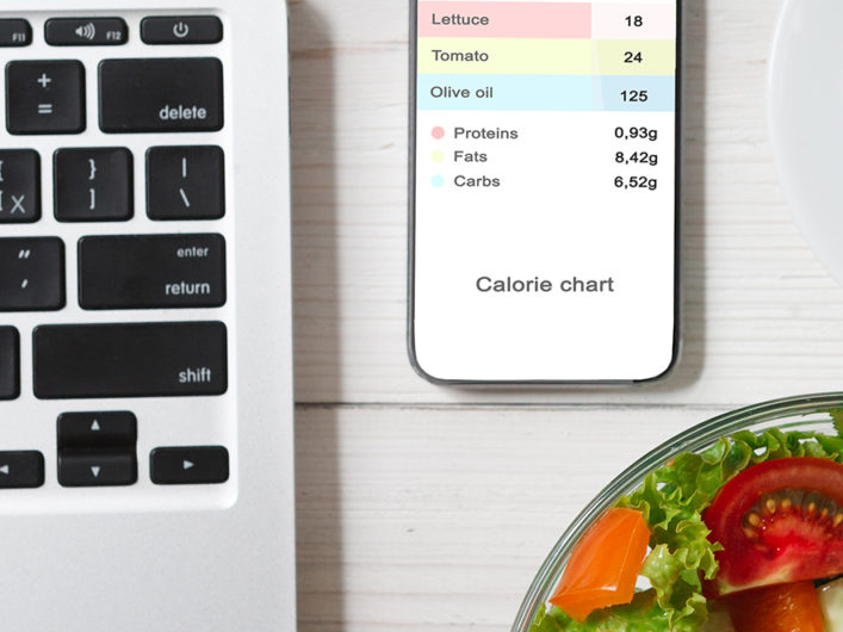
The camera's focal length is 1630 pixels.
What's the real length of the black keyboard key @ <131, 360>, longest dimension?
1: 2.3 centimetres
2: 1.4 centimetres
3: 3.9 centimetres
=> 3
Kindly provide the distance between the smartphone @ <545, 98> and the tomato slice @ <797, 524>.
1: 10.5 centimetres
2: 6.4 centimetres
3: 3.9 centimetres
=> 1
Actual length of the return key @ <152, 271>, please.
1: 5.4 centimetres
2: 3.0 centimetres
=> 2
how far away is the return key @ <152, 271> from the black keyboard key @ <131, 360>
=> 1.9 centimetres
